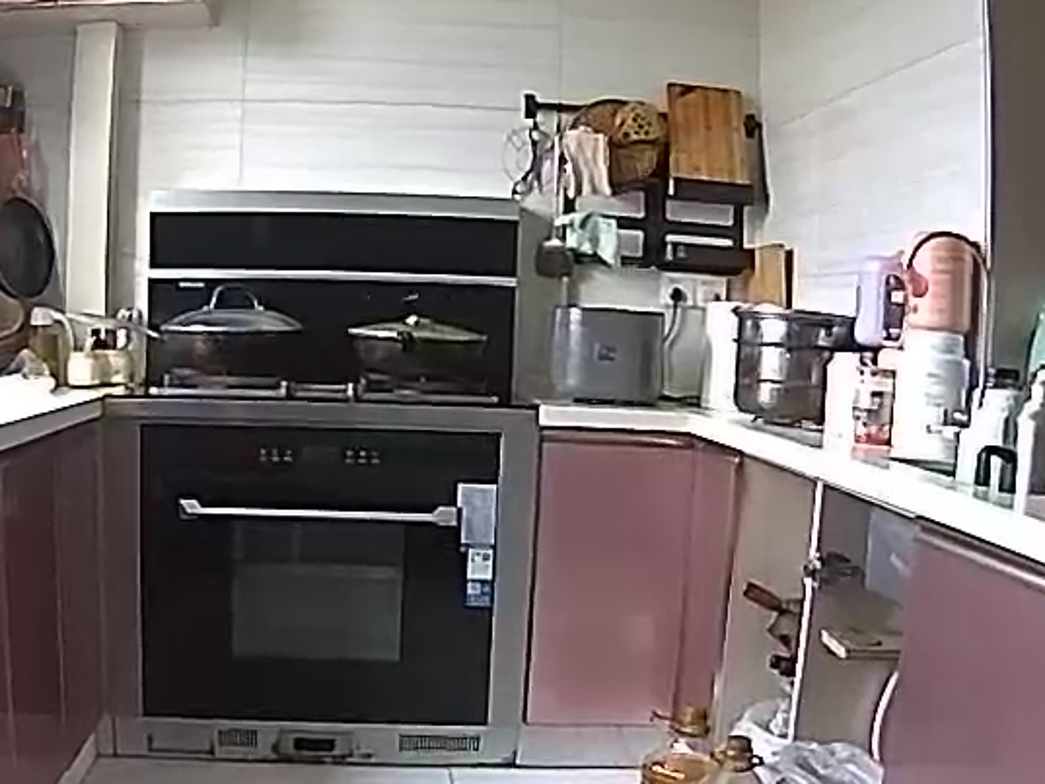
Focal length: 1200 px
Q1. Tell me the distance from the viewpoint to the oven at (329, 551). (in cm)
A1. 245.5 cm

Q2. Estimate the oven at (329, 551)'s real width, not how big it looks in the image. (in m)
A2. 0.798 m

